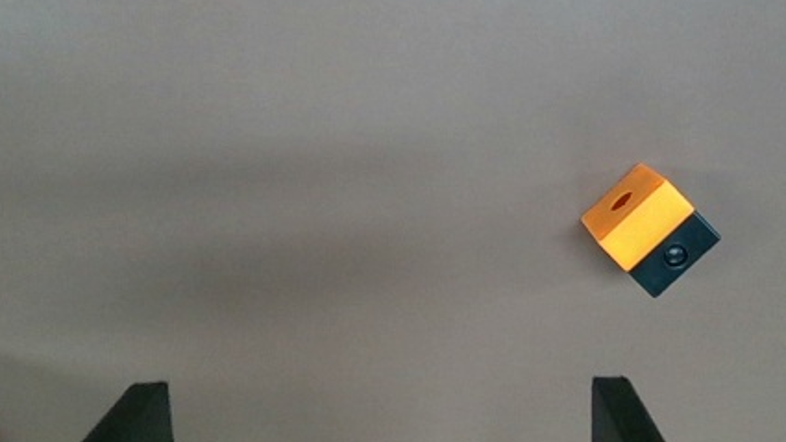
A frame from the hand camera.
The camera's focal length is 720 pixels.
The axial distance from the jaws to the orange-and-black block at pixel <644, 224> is 38 centimetres.
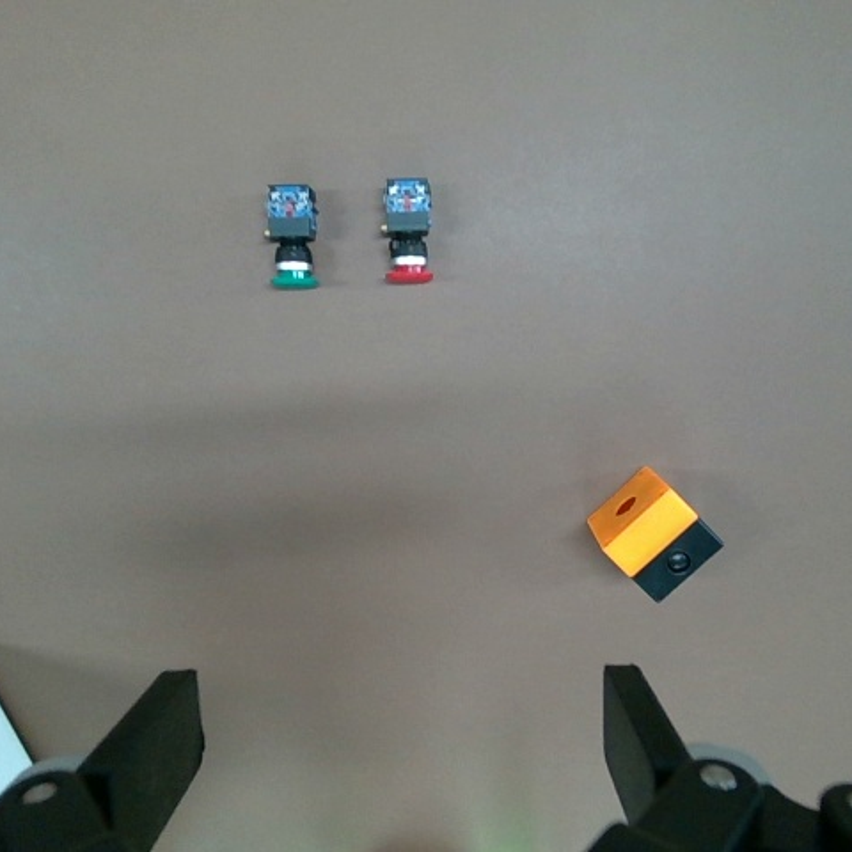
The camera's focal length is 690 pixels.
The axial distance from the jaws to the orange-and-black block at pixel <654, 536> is 36 centimetres.
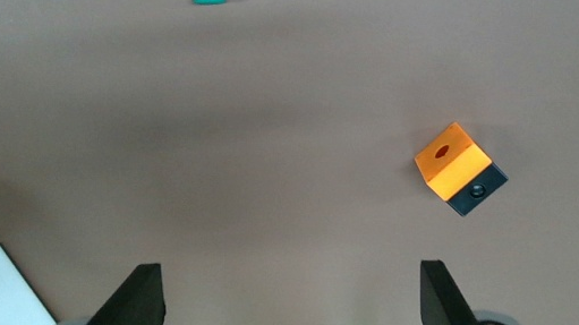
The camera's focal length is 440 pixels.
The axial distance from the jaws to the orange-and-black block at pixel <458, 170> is 33 centimetres.
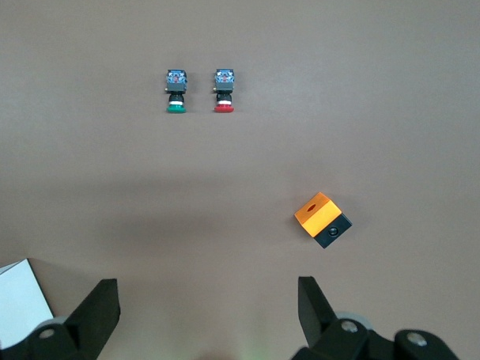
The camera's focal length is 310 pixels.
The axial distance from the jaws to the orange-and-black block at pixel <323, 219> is 39 centimetres.
